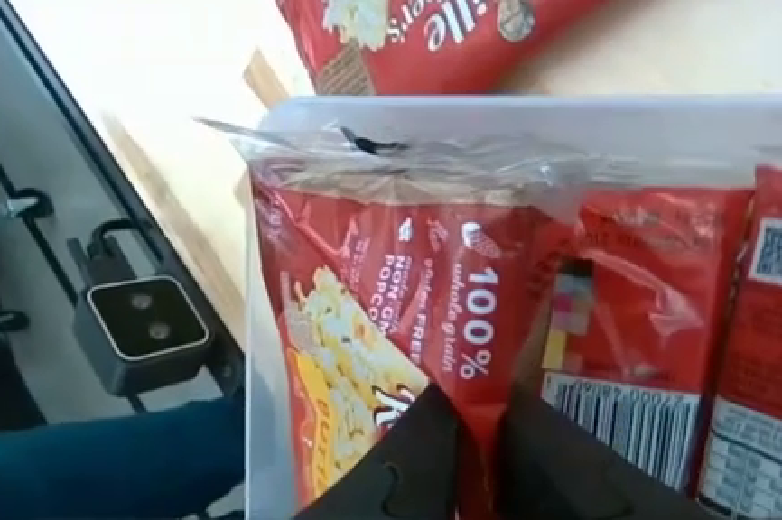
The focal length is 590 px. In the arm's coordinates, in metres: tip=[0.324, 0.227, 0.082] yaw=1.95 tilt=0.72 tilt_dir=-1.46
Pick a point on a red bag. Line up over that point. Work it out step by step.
Red bag: at (372, 369)
Going straight down, the gripper lands at: (564, 361)
Error right in the image ~ -0.016 m
Error up in the image ~ 0.006 m
Image right, in the arm's axes = (cos(yaw), sin(yaw)) = (cos(1.95), sin(1.95)) = (-0.370, 0.929)
Image up, in the arm's axes = (-sin(yaw), cos(yaw)) = (-0.929, -0.370)
Move = error right * image right + error up * image up = -0.016 * (-0.370, 0.929) + 0.006 * (-0.929, -0.370) = (0.000, -0.017) m
Goal = tip + move = (0.324, 0.227) + (0.000, -0.017) = (0.324, 0.210) m
Length of the move = sqrt(0.000**2 + (-0.017)**2) = 0.017 m
Already lined up (within 0.02 m)? 0.017 < 0.02, so yes
